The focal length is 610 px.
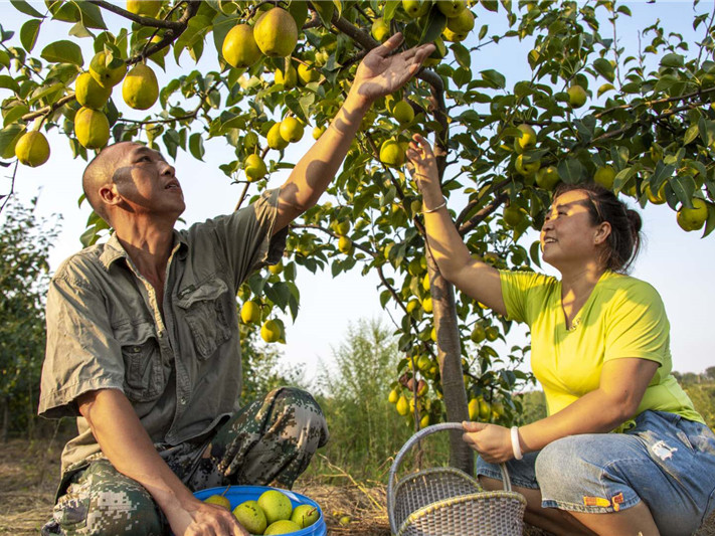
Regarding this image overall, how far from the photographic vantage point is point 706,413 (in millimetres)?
3590

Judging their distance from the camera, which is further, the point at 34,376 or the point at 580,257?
the point at 34,376

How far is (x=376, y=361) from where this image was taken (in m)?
4.40

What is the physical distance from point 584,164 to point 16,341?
5.34 metres

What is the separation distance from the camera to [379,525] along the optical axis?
2.08 meters

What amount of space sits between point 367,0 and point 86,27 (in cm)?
79

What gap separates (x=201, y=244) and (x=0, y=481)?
308cm

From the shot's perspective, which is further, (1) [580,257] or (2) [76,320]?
(1) [580,257]

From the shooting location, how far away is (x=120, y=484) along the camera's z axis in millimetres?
1313

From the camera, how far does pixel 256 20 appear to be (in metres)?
1.25

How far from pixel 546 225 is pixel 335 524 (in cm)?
124

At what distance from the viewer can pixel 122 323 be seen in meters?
1.60

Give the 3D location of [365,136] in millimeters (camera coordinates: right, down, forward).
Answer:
(28, -452, 2076)

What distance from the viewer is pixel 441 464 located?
3276 millimetres

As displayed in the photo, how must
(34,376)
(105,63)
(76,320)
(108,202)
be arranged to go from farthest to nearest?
(34,376) > (108,202) > (76,320) > (105,63)

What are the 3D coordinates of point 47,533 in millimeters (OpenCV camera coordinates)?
(-718, 615, 1399)

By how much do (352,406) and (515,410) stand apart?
1.56 meters

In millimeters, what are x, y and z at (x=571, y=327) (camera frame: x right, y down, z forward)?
(621, 172, 1759)

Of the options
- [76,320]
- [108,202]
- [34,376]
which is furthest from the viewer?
[34,376]

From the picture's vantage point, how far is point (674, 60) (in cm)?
192

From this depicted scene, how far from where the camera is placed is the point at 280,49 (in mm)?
1212

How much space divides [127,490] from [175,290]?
22.8 inches
